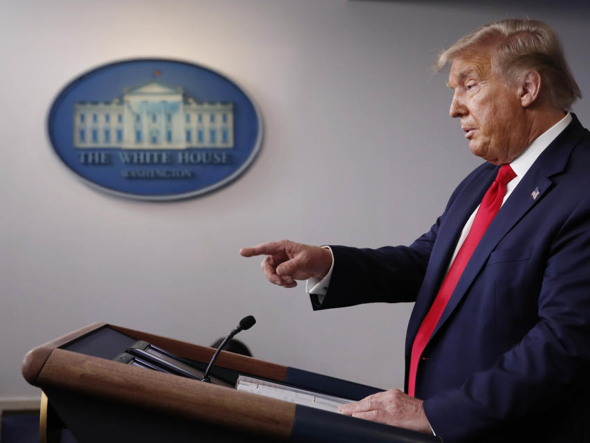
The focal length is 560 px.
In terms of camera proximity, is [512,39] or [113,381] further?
[512,39]

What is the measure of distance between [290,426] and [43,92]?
2601 millimetres

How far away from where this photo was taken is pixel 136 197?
9.27 ft

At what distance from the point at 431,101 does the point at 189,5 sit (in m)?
1.38

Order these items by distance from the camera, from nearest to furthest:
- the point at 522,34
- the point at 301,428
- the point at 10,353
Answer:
the point at 301,428 < the point at 522,34 < the point at 10,353

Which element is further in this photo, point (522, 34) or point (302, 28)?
point (302, 28)

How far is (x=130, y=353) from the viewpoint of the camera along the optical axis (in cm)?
101

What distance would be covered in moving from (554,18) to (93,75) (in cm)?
254

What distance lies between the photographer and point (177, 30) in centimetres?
290

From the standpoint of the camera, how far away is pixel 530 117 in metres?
1.24

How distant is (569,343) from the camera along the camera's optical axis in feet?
3.02

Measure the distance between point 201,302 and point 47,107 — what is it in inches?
49.2

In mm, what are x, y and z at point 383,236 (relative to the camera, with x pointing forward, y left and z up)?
(2996, -475, -80)

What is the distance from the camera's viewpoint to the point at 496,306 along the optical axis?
1075 millimetres

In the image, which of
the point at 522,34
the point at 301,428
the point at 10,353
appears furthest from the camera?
the point at 10,353

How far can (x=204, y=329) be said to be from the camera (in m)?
2.87

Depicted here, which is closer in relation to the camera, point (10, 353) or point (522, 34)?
point (522, 34)

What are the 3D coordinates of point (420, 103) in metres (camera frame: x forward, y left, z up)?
(3.04, -0.68, 0.64)

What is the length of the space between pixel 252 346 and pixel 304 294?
380mm

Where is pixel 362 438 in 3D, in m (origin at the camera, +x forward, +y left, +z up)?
(0.75, -0.09, -0.29)

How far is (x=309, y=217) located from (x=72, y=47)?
58.3 inches

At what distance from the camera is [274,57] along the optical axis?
9.64 ft

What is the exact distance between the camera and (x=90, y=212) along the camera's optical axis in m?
2.83
